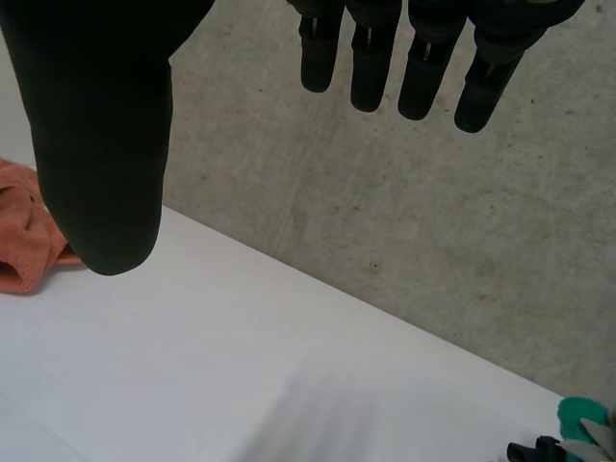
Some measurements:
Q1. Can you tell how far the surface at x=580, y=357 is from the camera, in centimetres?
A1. 64.4

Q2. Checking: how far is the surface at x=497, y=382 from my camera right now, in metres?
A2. 0.622

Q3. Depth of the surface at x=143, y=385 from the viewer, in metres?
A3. 0.360

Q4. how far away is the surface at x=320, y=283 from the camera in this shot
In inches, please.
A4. 30.2

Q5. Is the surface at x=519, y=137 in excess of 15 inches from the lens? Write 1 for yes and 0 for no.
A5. 1

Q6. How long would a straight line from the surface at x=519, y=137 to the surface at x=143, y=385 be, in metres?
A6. 0.653

